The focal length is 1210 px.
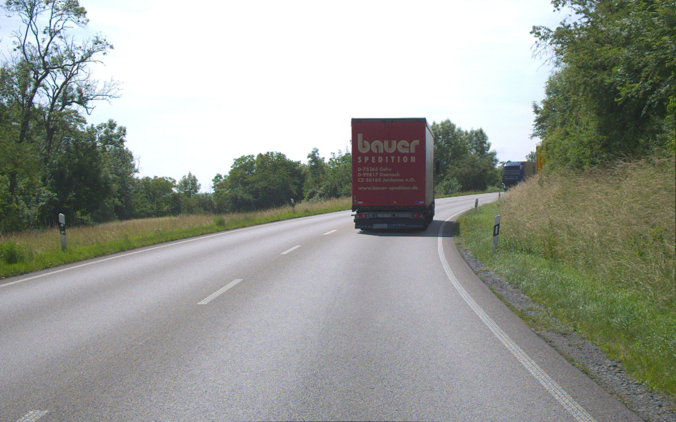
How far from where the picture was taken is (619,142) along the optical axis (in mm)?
40090

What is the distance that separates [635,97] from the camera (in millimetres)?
32104

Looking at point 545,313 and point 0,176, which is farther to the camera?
point 0,176

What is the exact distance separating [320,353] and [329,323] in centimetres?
247

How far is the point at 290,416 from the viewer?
319 inches

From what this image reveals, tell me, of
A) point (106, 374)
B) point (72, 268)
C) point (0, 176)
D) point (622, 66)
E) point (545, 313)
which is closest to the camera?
point (106, 374)

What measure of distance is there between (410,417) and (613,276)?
509 inches

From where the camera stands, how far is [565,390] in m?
9.35

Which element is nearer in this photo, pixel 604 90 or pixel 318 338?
pixel 318 338

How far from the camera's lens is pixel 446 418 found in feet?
26.8

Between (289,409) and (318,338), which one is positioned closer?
(289,409)

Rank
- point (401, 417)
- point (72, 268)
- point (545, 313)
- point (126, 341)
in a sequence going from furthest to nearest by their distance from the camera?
point (72, 268)
point (545, 313)
point (126, 341)
point (401, 417)

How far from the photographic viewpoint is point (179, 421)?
26.3 feet

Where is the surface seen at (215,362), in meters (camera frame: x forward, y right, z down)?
(10.60, -1.06, 1.36)

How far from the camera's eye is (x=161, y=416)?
8.09 m

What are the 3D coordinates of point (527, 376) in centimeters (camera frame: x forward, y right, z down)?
(1001, 159, 140)

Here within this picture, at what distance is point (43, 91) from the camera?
78.9 m

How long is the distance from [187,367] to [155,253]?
18.4 m

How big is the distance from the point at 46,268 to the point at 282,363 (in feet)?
44.6

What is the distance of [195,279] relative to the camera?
19.9 meters

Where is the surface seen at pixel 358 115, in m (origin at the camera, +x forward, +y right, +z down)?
(40.45, 0.77, -3.03)

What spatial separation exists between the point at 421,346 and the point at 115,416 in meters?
4.31

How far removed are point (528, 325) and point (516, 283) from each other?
6.10 metres
